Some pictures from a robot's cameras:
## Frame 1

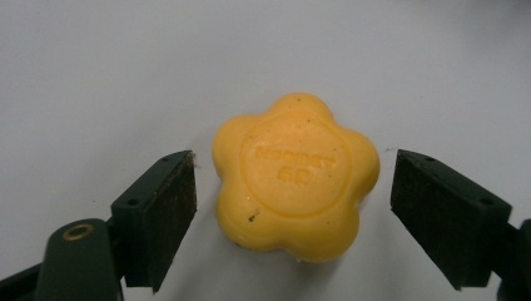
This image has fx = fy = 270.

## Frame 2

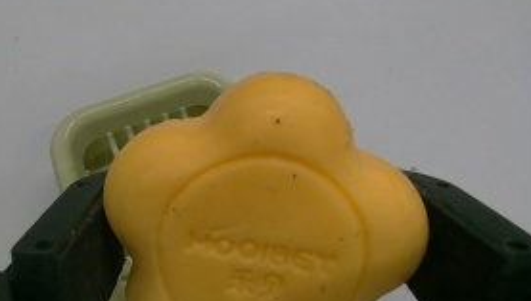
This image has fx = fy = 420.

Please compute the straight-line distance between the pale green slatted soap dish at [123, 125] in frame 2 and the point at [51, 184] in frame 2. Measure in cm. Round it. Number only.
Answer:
5
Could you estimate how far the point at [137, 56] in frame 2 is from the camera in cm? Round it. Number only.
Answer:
23
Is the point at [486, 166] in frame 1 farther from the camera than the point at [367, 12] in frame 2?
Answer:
nope
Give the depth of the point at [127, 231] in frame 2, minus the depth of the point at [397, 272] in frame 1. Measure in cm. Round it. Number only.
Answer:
-4
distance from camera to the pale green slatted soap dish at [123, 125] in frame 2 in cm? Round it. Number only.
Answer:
18
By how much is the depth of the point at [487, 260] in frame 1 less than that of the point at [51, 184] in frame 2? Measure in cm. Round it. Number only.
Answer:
12
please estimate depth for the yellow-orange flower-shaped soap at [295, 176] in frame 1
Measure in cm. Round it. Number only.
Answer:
9
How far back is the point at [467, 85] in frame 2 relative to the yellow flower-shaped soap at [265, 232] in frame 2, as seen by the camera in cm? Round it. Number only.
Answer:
18
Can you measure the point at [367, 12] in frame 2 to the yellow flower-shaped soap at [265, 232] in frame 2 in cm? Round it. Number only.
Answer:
23
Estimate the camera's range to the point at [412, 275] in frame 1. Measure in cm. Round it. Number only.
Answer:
11
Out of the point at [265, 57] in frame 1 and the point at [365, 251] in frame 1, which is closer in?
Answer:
point at [365, 251] in frame 1
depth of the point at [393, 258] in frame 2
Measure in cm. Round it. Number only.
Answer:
7
